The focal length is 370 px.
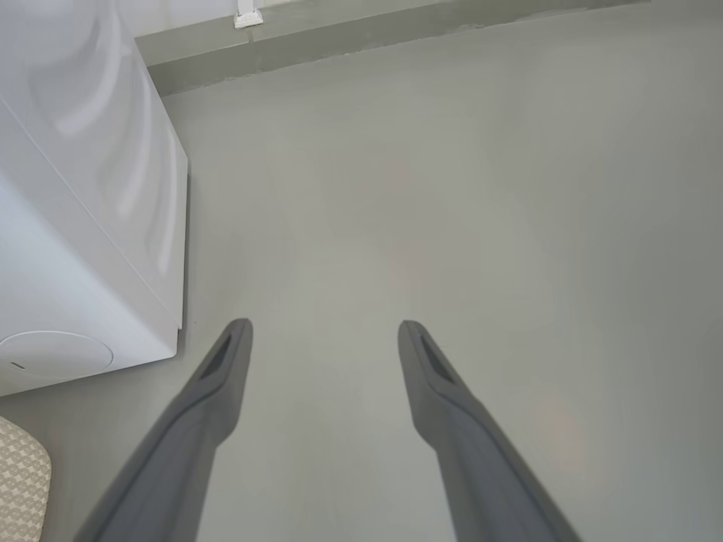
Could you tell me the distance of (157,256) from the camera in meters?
0.434

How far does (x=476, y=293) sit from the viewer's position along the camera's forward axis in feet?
1.655

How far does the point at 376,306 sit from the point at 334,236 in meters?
0.145

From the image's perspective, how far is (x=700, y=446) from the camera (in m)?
0.384

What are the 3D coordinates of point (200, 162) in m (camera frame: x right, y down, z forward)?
(-0.324, -0.220, 0.724)

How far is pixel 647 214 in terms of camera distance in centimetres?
59.0

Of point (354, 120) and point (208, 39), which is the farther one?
point (208, 39)

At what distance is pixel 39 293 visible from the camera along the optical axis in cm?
28.7

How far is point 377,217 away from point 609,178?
1.228ft

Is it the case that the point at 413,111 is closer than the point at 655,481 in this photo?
No

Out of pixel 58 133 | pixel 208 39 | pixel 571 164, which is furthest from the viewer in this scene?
pixel 208 39

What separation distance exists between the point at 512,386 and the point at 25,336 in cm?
51.4

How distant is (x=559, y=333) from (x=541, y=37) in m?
0.850

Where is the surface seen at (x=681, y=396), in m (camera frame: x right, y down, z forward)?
(0.341, 0.134, 0.417)

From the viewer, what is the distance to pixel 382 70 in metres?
0.927

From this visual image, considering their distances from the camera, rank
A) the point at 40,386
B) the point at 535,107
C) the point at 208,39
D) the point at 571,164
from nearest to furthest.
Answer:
the point at 40,386
the point at 571,164
the point at 535,107
the point at 208,39

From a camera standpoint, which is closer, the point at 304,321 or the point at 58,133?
the point at 58,133

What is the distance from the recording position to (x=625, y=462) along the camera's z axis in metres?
0.375

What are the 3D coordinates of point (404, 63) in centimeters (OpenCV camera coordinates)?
(9.6, -49.5, 93.9)

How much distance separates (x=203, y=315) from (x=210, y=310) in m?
0.011

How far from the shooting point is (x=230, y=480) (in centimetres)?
35.5

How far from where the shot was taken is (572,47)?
3.095 feet

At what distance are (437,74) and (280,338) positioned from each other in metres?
0.738
